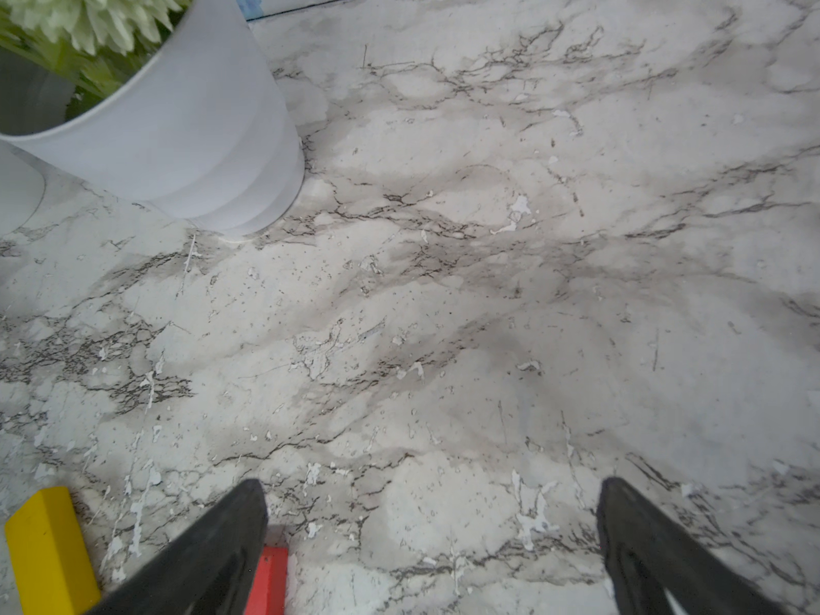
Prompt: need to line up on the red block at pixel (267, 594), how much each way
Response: left by 0.075 meters, then down by 0.103 meters

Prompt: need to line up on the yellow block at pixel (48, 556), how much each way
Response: left by 0.215 meters, then down by 0.120 meters

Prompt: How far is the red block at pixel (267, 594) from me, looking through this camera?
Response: 0.166 meters

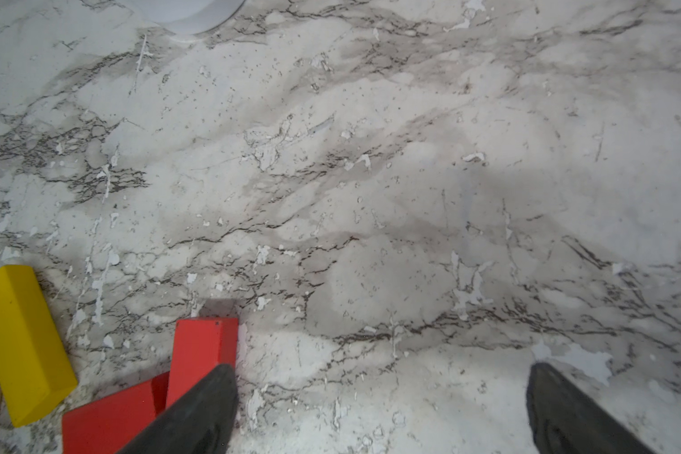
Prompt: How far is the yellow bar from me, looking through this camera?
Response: 0.179 meters

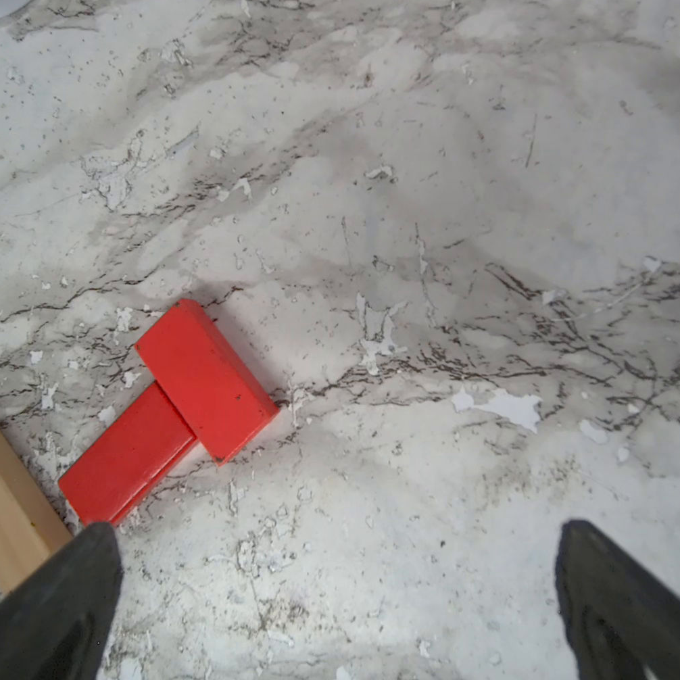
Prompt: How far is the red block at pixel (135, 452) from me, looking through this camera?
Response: 0.191 meters

